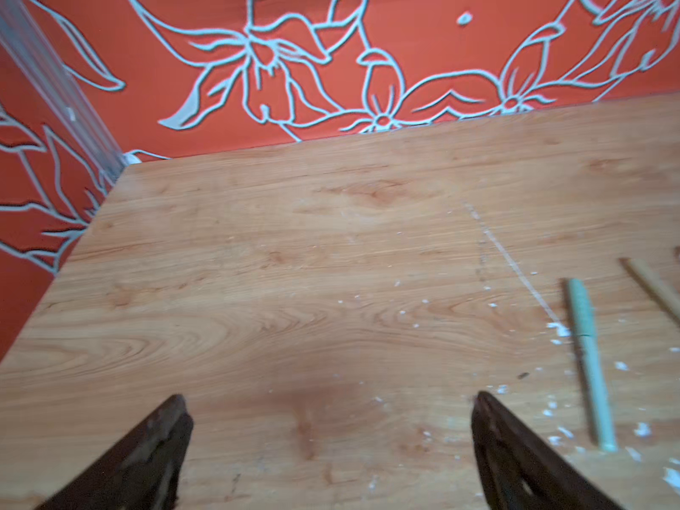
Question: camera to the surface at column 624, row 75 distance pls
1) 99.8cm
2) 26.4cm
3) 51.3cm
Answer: 3) 51.3cm

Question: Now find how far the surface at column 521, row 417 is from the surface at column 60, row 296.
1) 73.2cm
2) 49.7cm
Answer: 2) 49.7cm

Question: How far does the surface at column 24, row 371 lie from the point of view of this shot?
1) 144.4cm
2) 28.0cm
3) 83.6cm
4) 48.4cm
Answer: 2) 28.0cm

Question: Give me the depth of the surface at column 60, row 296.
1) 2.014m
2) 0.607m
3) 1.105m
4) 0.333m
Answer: 4) 0.333m

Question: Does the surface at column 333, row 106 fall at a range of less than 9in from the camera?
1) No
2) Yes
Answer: 1) No

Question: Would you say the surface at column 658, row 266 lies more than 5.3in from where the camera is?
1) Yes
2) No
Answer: 1) Yes

